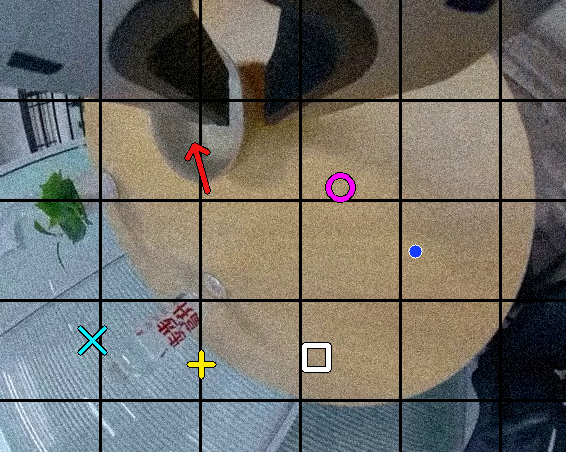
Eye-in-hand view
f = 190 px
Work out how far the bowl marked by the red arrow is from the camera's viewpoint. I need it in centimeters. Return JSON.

{"value_cm": 15.0}

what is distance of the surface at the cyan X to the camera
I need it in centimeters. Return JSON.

{"value_cm": 47.7}

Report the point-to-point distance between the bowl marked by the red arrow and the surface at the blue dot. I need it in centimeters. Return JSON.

{"value_cm": 21.3}

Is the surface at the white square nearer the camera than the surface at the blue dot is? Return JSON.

{"value": false}

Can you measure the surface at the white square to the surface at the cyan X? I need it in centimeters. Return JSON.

{"value_cm": 86.5}

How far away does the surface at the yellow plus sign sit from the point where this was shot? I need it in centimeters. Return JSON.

{"value_cm": 61.3}

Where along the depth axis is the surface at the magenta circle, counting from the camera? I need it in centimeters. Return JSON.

{"value_cm": 15.6}

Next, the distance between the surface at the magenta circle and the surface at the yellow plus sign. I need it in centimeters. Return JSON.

{"value_cm": 81.7}

